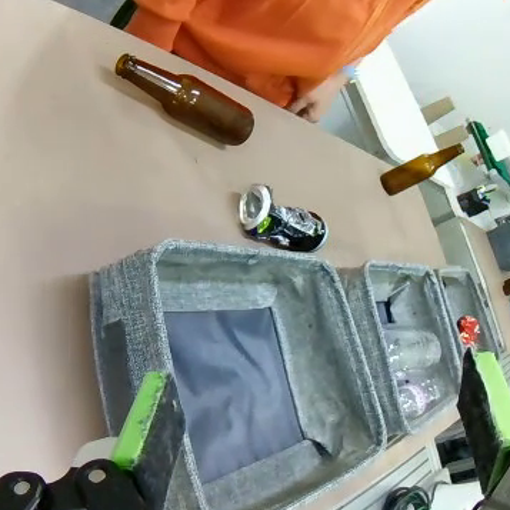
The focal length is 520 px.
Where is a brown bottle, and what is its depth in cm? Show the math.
Pixel: (195, 103)
Edge pixels: (173, 116), (195, 77)
Size in pixels = sqrt((195 - 173)^2 + (116 - 77)^2) = 45 px
True size: about 5.1 cm
Distance from the camera = focal length * true size / size in pixels = 520 * 5.1 / 45 = 58.9 cm
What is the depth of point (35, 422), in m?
0.338
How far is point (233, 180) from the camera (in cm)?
65.5
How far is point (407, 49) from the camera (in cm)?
333.6
